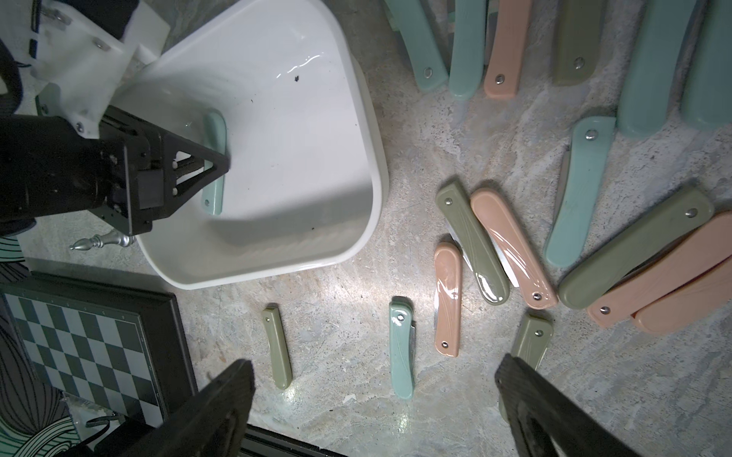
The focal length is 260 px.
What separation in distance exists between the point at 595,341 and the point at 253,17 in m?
0.331

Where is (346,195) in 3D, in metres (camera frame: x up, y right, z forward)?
(0.025, -0.022, 0.230)

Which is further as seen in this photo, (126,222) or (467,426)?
(467,426)

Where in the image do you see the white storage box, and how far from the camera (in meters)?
(297,157), 0.234 meters

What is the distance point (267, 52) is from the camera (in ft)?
0.661

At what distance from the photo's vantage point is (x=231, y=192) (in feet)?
0.865

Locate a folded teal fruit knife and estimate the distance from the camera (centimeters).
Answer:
(213,130), 24.8 centimeters

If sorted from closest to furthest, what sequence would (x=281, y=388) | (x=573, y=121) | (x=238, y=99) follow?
(x=573, y=121), (x=238, y=99), (x=281, y=388)

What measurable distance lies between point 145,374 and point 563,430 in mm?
468

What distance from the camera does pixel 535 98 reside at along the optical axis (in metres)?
0.175

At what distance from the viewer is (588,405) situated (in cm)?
21.8

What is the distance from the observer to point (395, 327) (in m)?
0.246

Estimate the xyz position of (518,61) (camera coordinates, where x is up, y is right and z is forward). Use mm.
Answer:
(100, 96, 168)

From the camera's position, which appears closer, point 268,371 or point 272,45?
point 272,45

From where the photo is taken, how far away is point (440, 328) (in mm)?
235

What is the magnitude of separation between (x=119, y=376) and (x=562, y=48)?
603 mm

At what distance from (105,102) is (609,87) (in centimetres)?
31.5

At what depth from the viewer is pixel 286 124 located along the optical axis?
229mm

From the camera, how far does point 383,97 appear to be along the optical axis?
20.2 centimetres
